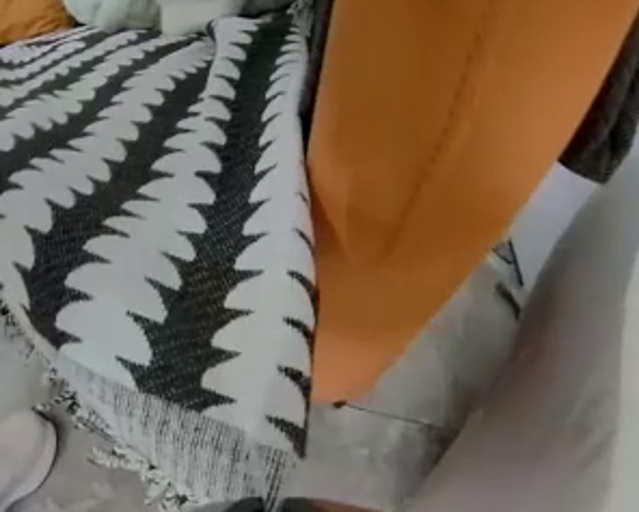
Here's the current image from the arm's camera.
> What depth would a depth sensor at the camera report for pixel (400,400), in centimetres? Reply in plain English.
Pixel (400,400) sits 47.3cm from the camera.
> Please tell me the depth of pixel (365,450) as seen from the camera. (in centimetres) Reply in plain English.
The camera is separated from pixel (365,450) by 42.0cm.
> depth from camera for pixel (7,508)
(in centimetres) Reply in plain English.
The depth of pixel (7,508) is 24.6cm.
